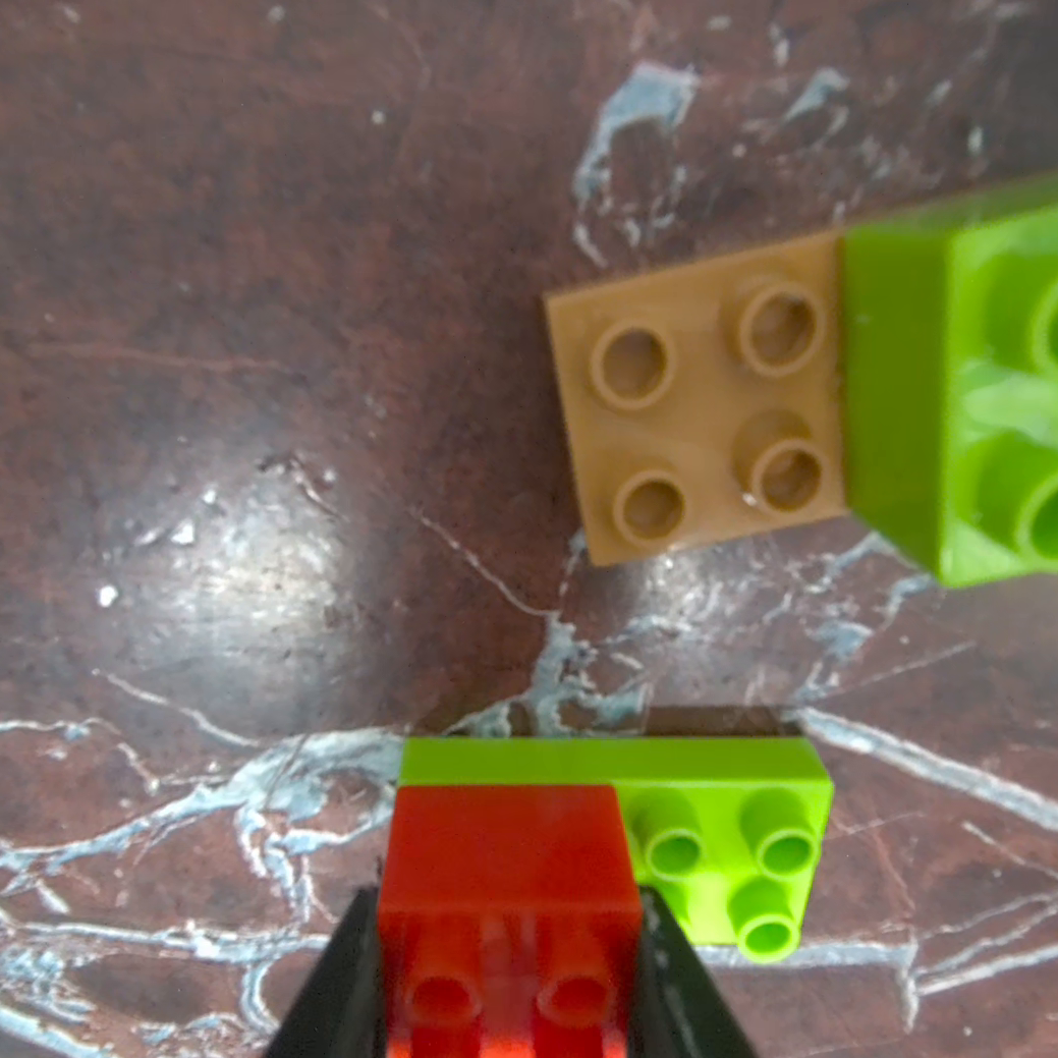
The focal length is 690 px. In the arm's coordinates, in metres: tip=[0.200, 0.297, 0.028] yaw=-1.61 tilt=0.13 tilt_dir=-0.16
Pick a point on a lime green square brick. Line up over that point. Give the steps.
Lime green square brick: at (726, 804)
Spot straight below the gripper: (507, 920)
Offset right in the image ~ 0.032 m
Offset up in the image ~ 0.011 m
Image right, in the arm's axes = (cos(yaw), sin(yaw)) = (cos(-1.61), sin(-1.61)) = (-0.039, -0.999)
Image up, in the arm's axes = (-sin(yaw), cos(yaw)) = (0.999, -0.039)
Move = offset right * image right + offset up * image up = 0.032 * (-0.039, -0.999) + 0.011 * (0.999, -0.039) = (0.010, -0.032) m
Goal = tip + move = (0.200, 0.297) + (0.010, -0.032) = (0.210, 0.265) m
Length of the move = sqrt(0.010**2 + (-0.032)**2) = 0.034 m
Lined up before the move (within 0.02 m)? 0.034 >= 0.02, so no
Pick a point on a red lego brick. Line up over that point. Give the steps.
Red lego brick: at (509, 906)
Spot straight below the gripper: (507, 920)
Offset right in the image ~ -0.001 m
Offset up in the image ~ 0.013 m
Image right, in the arm's axes = (cos(yaw), sin(yaw)) = (cos(-1.61), sin(-1.61)) = (-0.039, -0.999)
Image up, in the arm's axes = (-sin(yaw), cos(yaw)) = (0.999, -0.039)
Move = offset right * image right + offset up * image up = -0.001 * (-0.039, -0.999) + 0.013 * (0.999, -0.039) = (0.013, 0.000) m
Goal = tip + move = (0.200, 0.297) + (0.013, 0.000) = (0.213, 0.297) m
Length of the move = sqrt(0.013**2 + 0.000**2) = 0.013 m
Lined up before the move (within 0.02 m)? 0.013 < 0.02, so yes
